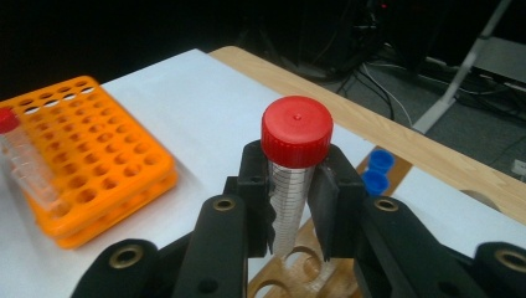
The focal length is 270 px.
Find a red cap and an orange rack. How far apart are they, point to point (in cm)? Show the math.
Red cap: pixel (297, 123), depth ≈ 7.5 cm
Orange rack: pixel (112, 165), depth ≈ 27.3 cm
Gap across the image ≈ 16.4 cm
Depth gap = 27.3 - 7.5 = 19.8 cm
Distance = sqrt(gap across the image^2 + depth gap^2) = sqrt(16.4^2 + 19.8^2) = 25.7 cm
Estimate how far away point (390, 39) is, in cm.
182.1
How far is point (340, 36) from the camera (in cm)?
145.4
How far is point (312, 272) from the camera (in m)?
0.168
